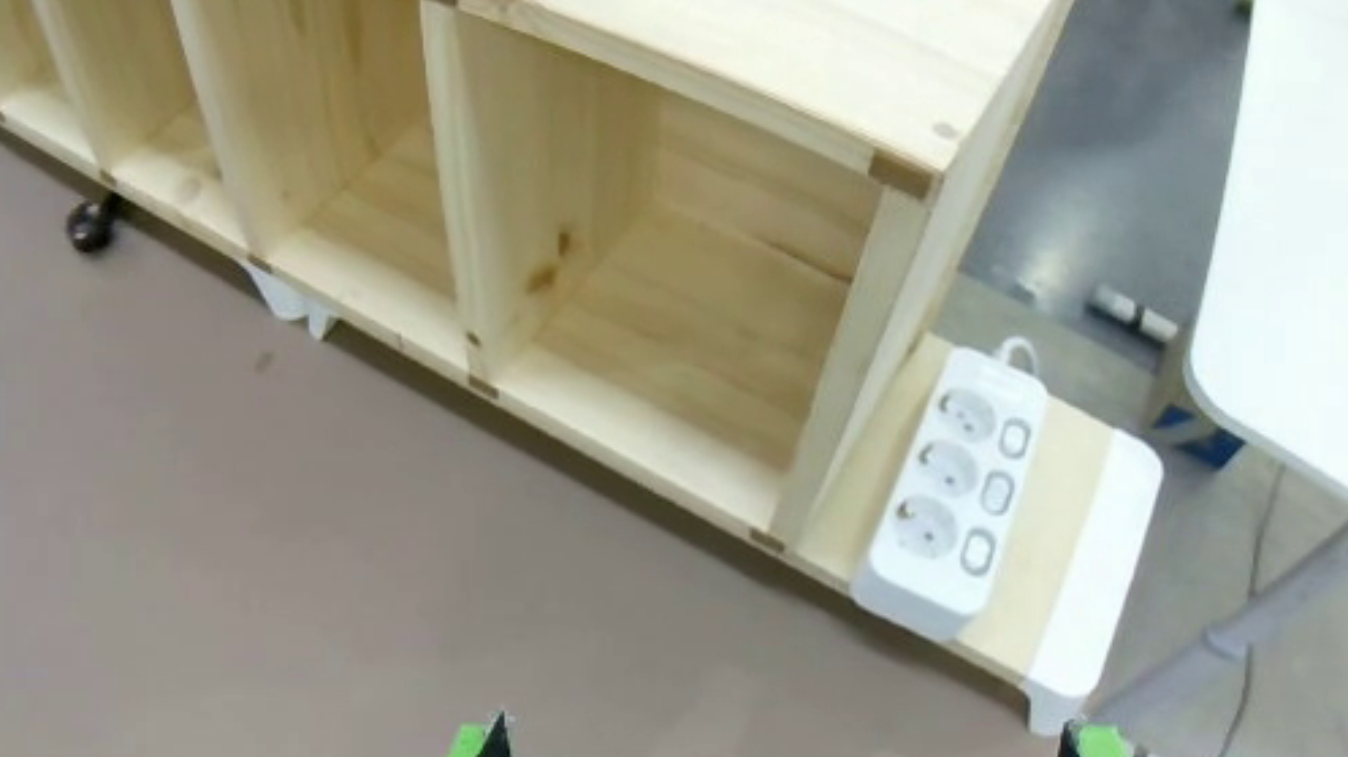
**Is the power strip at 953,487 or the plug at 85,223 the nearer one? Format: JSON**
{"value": "power strip"}

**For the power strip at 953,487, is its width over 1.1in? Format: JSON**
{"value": true}

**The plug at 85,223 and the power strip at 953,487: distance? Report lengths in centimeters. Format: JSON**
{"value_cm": 67.5}

